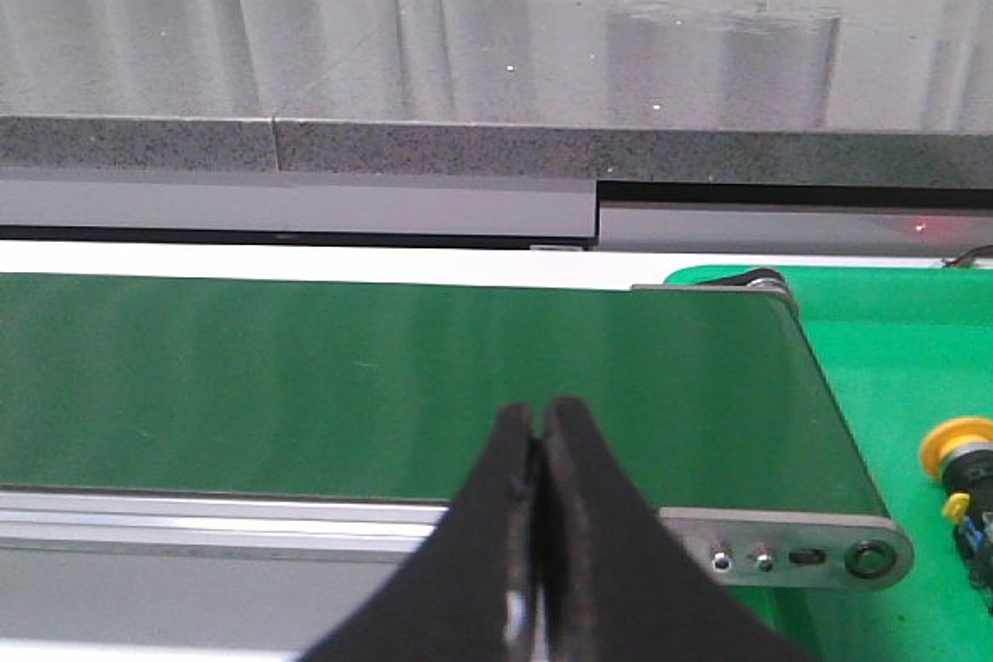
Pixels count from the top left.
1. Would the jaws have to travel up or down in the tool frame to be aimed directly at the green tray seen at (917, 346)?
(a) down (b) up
(a)
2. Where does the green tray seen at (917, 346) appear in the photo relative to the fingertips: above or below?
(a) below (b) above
(b)
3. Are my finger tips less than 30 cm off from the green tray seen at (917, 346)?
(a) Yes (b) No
(b)
